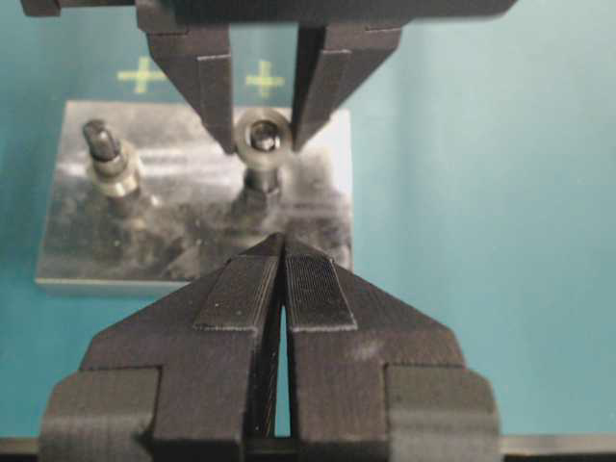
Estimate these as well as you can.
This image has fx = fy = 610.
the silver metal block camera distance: 30 cm
